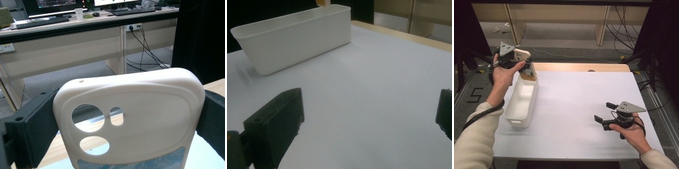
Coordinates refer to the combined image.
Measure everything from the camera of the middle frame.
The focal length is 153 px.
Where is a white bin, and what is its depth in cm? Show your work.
Position in the image: (294, 35)
Opposite edges: (245, 52), (350, 23)
Size in pixels = sqrt((350 - 245)^2 + (52 - 23)^2) = 109 px
Real size: about 25.8 cm
Depth = focal length * real size / size in pixels = 153 * 25.8 / 109 = 36.2 cm
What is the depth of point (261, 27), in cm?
38.4
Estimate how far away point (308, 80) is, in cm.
32.4
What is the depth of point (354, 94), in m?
0.28
